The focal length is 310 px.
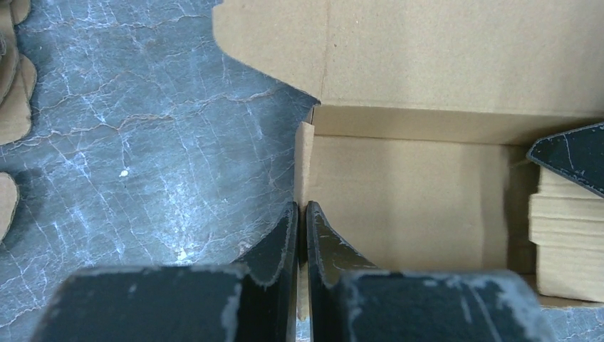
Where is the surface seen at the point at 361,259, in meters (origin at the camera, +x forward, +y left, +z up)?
(0.083, -0.015, -0.024)

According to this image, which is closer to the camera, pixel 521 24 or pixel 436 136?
pixel 521 24

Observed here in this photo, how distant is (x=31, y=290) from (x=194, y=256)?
86mm

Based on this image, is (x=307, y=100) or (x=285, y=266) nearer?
(x=285, y=266)

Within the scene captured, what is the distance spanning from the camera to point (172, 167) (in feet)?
0.590

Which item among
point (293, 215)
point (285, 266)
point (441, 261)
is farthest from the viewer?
point (441, 261)

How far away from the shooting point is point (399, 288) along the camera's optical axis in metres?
0.033

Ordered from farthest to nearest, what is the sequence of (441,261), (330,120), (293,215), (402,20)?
(441,261) > (330,120) > (402,20) > (293,215)

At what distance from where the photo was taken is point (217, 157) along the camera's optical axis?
185 millimetres

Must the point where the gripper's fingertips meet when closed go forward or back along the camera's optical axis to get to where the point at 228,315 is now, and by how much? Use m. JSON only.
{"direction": "back", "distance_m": 0.116}

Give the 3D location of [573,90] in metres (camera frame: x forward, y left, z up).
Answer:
(0.150, -0.131, 0.040)

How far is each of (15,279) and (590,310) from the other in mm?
379

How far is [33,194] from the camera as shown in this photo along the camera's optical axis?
0.548 feet

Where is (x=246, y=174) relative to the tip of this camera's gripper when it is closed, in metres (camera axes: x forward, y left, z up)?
(0.038, 0.035, 0.017)

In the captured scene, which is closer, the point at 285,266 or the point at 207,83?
the point at 285,266

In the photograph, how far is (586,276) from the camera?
0.539 feet

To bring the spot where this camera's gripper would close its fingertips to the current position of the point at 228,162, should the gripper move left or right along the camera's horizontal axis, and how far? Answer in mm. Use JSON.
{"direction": "left", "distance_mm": 45}

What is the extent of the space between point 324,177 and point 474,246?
0.106 metres

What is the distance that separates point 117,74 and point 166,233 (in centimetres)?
9.6

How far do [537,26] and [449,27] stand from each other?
0.144ft

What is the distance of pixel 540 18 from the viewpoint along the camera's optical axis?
0.146 m

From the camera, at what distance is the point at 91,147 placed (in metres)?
0.172

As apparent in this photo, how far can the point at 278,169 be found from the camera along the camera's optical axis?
19.1cm

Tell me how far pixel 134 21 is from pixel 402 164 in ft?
0.595

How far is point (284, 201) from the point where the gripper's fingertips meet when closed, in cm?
4.4

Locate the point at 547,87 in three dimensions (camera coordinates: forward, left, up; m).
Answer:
(0.150, -0.118, 0.042)

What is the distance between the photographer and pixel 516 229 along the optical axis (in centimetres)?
19.3
